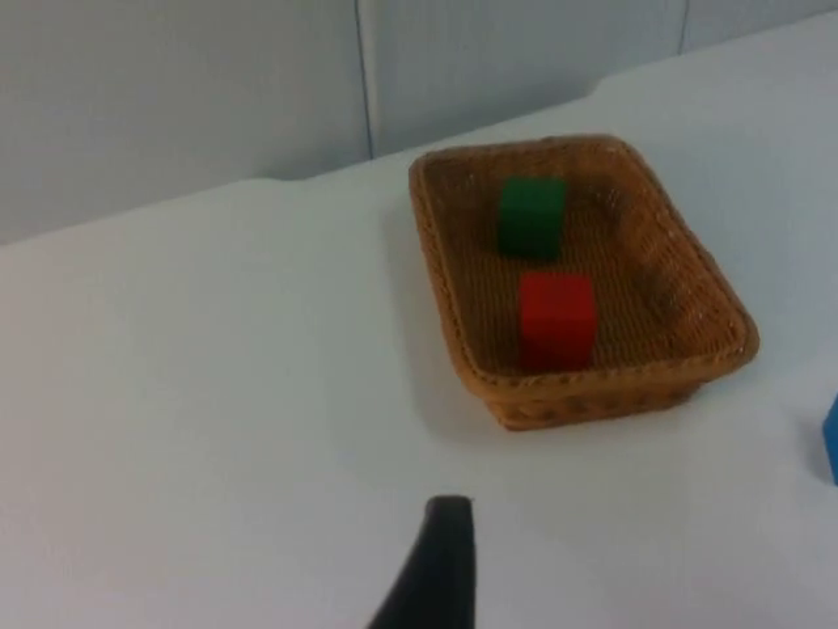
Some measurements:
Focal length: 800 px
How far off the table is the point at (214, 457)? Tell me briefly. Its height is 0.0 cm.
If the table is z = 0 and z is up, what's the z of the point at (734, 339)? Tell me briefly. It's 6.1 cm up.
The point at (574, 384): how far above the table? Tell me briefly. It's 6.5 cm up.
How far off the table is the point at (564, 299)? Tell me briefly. Its height is 6.2 cm.
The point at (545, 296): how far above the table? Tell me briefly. It's 6.2 cm up.
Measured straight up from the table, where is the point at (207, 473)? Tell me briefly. It's 0.0 cm up.
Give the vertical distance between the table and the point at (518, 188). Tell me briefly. Its height is 6.1 cm.
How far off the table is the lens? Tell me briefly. The camera is at 42.1 cm.
